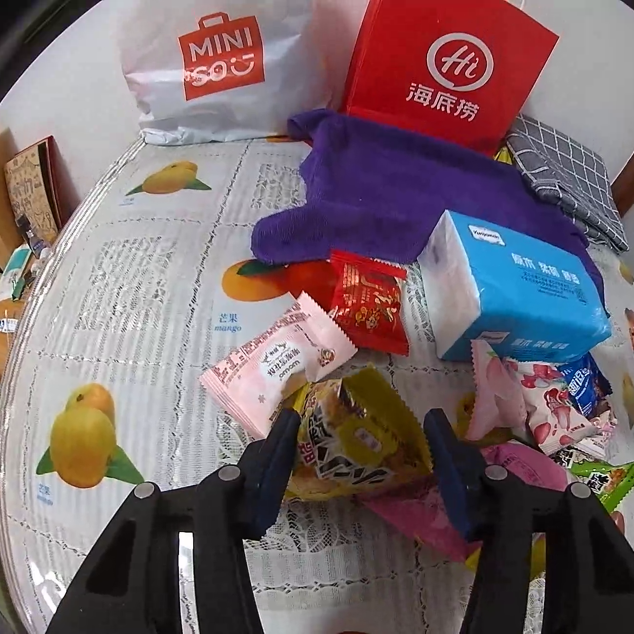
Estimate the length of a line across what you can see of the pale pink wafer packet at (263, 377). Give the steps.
Actual size ≈ 7.2 cm
Opposite edges: (226, 411), (331, 316)
Apparent size = sqrt((331 - 226)^2 + (411 - 316)^2) = 142 px
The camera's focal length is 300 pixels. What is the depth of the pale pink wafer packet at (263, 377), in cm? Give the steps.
Distance from the camera = focal length * actual size / apparent size = 300 * 7.2 / 142 = 15.2 cm
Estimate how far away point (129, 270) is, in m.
0.164
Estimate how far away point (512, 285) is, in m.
0.163
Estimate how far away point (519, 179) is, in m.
0.347
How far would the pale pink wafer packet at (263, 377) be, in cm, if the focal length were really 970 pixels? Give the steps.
Distance from the camera = focal length * actual size / apparent size = 970 * 7.2 / 142 = 49.2 cm
